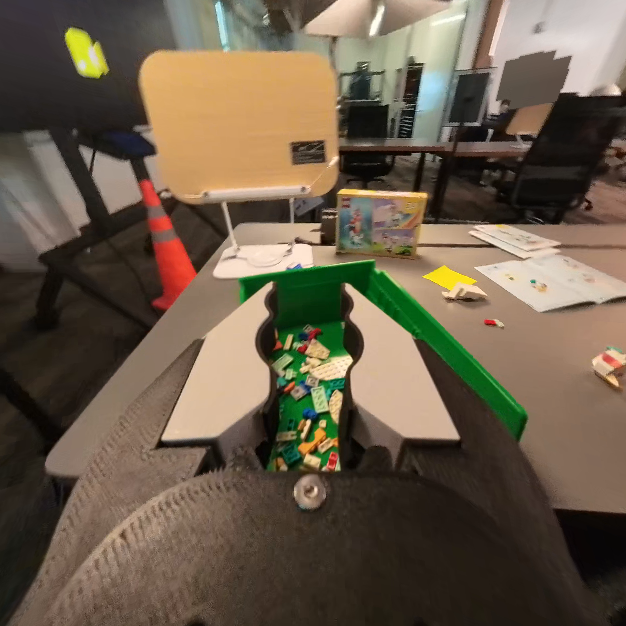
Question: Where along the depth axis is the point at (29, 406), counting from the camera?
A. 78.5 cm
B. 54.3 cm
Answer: B

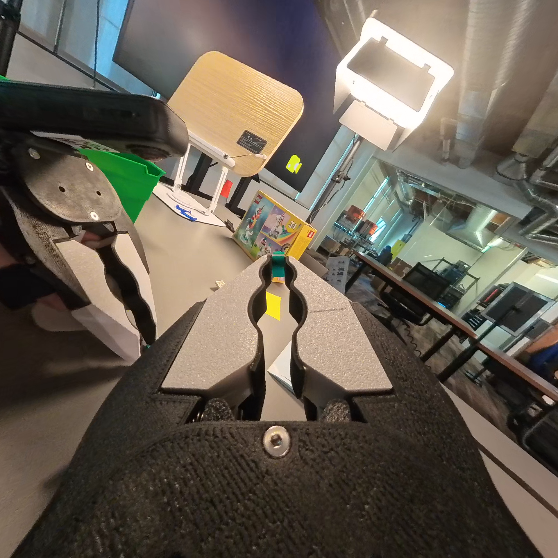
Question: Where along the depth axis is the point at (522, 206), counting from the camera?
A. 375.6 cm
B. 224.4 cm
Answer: A

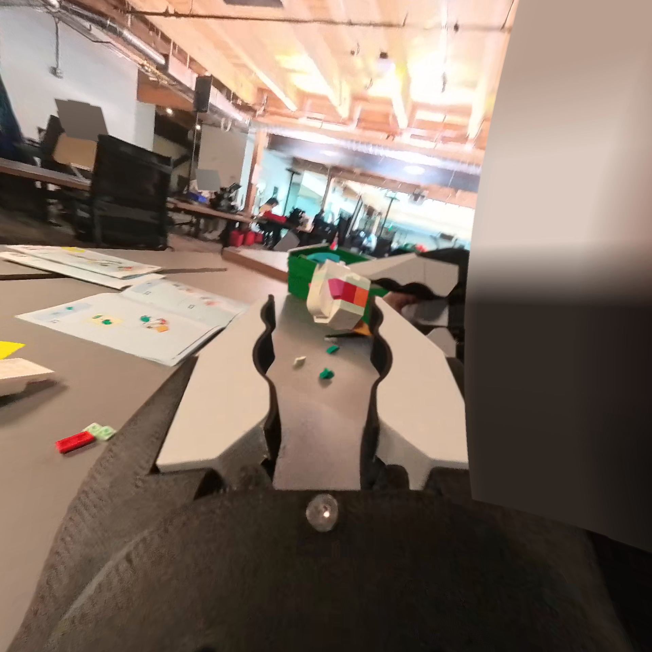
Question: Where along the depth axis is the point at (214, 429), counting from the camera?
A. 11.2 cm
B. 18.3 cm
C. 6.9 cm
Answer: C

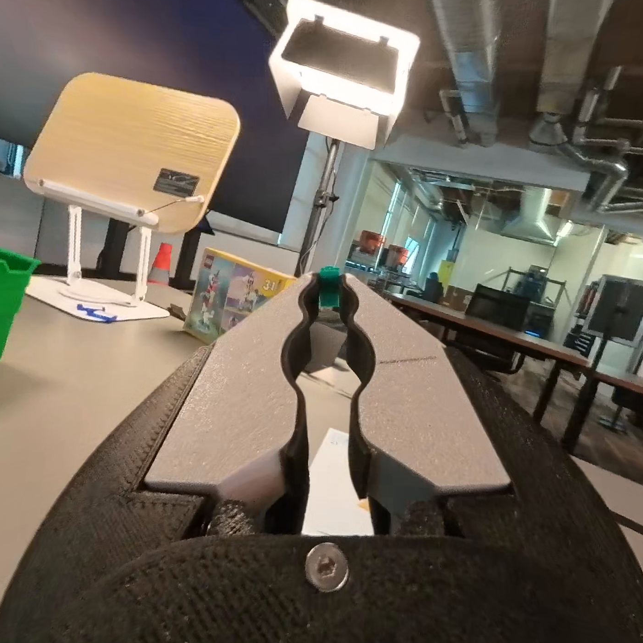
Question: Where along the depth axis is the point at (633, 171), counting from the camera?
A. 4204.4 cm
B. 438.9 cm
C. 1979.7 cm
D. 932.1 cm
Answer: B

